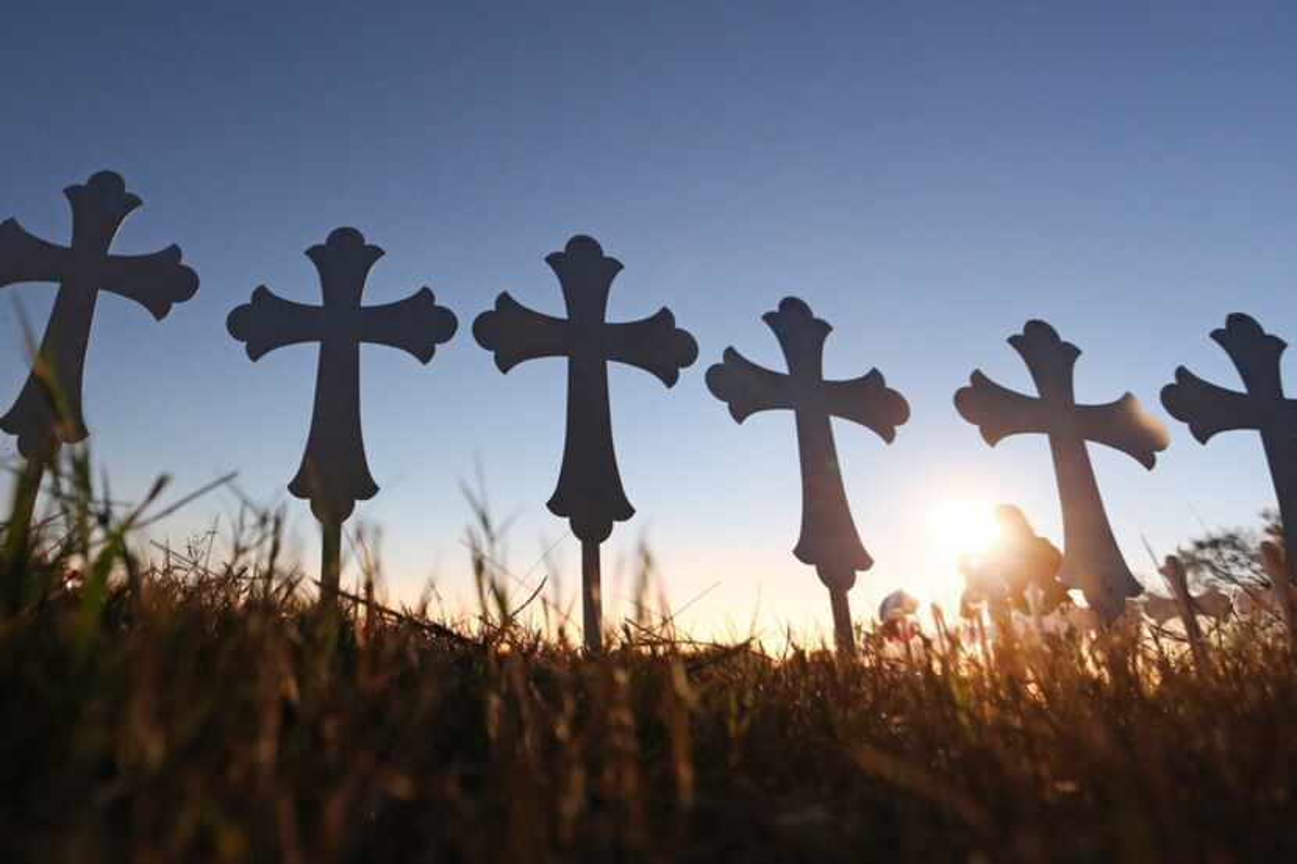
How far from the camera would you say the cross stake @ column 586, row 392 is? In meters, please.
about 2.00 m

